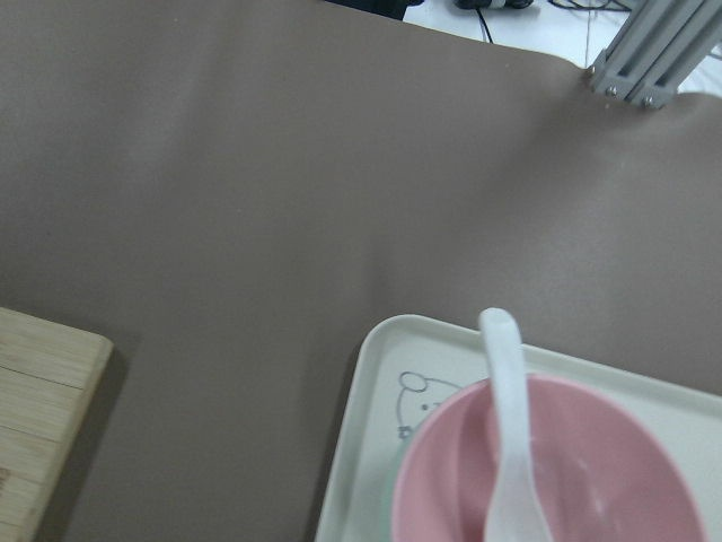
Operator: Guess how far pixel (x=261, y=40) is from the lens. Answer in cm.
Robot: It's 44.8 cm away.
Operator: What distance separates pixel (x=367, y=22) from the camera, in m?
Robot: Pixel (x=367, y=22) sits about 0.469 m away.
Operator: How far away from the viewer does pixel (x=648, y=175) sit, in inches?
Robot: 17.0 in or so.
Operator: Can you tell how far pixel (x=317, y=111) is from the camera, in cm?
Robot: Estimated at 42.3 cm.
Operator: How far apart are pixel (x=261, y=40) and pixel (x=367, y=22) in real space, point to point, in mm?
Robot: Estimated: 97 mm.
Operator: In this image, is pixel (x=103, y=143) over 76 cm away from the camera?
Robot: no
